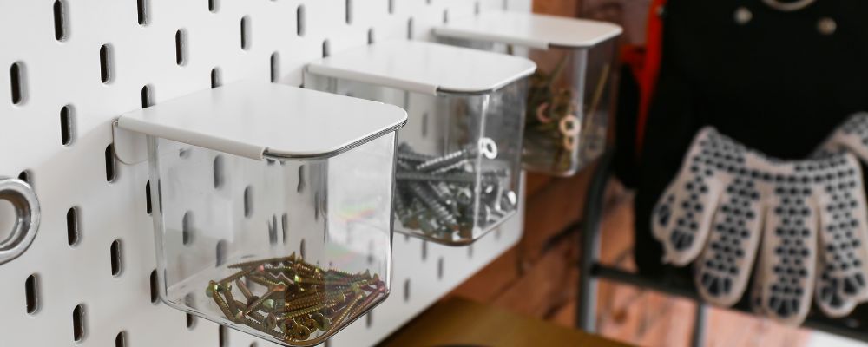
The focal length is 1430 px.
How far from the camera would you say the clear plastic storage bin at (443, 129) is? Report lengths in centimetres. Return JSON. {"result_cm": 85.5}
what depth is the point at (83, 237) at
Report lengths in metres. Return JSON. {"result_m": 0.724}
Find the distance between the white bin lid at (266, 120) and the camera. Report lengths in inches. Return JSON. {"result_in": 28.6}
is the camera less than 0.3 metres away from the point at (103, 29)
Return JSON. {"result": false}
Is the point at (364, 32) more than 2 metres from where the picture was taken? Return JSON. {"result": false}
